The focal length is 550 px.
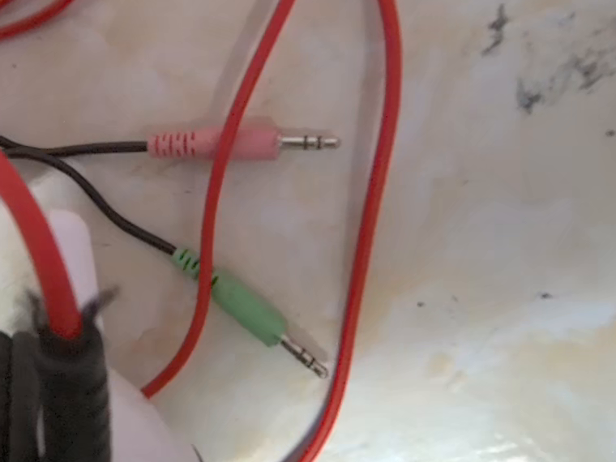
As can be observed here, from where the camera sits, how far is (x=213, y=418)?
15.9 centimetres

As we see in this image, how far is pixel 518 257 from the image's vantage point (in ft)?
0.487

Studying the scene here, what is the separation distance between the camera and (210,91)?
0.148 m

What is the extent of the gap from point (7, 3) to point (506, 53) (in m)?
0.133

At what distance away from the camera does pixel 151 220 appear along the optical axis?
0.502 ft

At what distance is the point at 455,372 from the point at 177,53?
103mm

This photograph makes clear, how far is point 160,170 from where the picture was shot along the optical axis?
15.1cm

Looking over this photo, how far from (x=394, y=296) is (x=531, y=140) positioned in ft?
0.142

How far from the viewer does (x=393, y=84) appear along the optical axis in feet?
0.469

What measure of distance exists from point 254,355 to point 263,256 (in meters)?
0.026

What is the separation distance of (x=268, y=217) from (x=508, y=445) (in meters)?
0.074

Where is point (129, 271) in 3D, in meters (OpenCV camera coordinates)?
(-0.052, 0.011, 0.155)

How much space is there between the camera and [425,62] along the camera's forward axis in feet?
0.473

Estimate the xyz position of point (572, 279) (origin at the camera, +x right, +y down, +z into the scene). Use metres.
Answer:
(0.053, 0.010, 0.148)

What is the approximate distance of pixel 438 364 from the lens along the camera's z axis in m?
0.152

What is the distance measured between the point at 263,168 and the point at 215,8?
0.137ft

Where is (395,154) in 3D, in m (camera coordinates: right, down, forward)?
(0.018, -0.018, 0.147)

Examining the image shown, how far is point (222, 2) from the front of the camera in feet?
0.475
